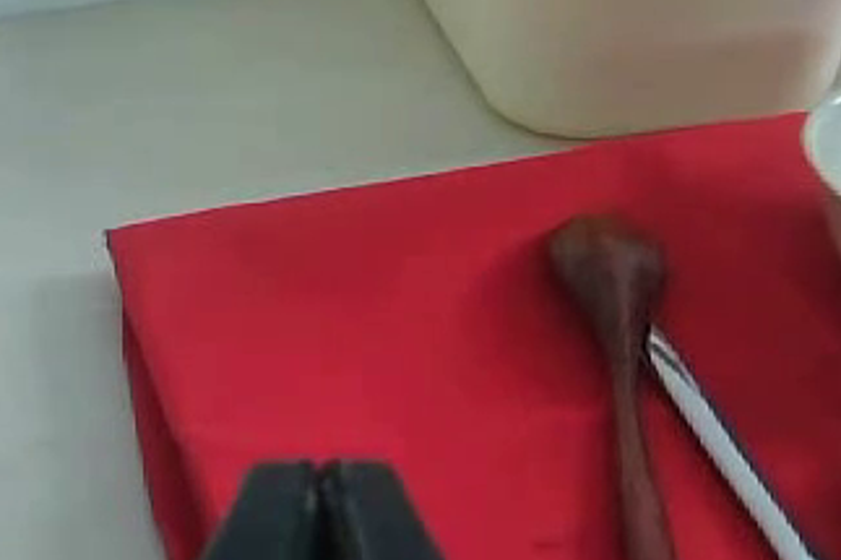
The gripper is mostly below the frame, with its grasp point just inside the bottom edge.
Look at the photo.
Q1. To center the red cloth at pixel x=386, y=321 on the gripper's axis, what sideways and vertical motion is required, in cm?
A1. Shift 2.2 centimeters to the right and 10.9 centimeters down.

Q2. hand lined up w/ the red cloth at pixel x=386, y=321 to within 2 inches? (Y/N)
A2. N.

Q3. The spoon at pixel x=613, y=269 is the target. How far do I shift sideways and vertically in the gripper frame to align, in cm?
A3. To center the spoon at pixel x=613, y=269 on the tool axis, the gripper moves 9.6 centimeters to the right and 9.3 centimeters down.

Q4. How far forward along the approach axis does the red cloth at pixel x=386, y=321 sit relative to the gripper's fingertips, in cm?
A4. Close to 28.1 centimeters.

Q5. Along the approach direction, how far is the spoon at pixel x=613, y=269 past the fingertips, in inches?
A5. 11.3 inches more.

